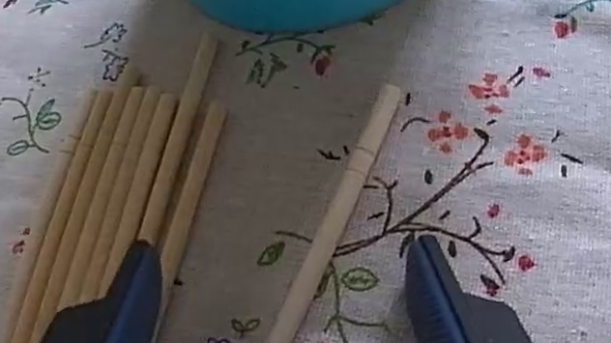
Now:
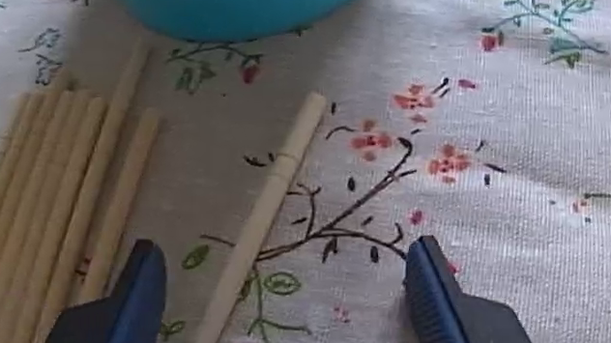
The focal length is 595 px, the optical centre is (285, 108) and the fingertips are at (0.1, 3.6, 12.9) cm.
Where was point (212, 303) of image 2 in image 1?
[287, 300]
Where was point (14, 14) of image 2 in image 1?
[77, 10]
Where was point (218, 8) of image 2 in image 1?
out of view
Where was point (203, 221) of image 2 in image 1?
[276, 217]
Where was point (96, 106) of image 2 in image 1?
[166, 102]
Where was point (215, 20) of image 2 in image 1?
[283, 12]
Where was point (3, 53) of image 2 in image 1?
[67, 50]
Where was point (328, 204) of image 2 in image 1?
[405, 198]
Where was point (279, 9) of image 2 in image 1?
out of view
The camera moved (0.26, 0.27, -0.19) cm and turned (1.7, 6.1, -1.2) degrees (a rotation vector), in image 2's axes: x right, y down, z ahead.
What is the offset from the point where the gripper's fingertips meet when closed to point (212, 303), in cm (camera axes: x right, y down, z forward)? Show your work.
Match in image 1: (287, 300)
Lens distortion: too large to triangulate
Depth ~ 12.9 cm
Right of the camera ~ -1.7 cm
Down from the camera ~ 4.4 cm
Offset = (right, down, depth) - fingertips = (-1.7, 4.4, 12.9) - (0.1, 3.6, 12.9) = (-1.8, 0.8, 0.0) cm
Is that point where the fingertips would close? yes
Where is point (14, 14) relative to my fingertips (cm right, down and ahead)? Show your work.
Match in image 1: (77, 10)
Lens distortion: too large to triangulate
Depth ~ 19.7 cm
Right of the camera ~ -9.8 cm
Down from the camera ~ -3.4 cm
Offset = (right, down, depth) - fingertips = (-9.8, -3.4, 19.7) - (0.1, 3.6, 12.9) = (-9.9, -7.0, 6.8) cm
Is that point where the fingertips would close? no
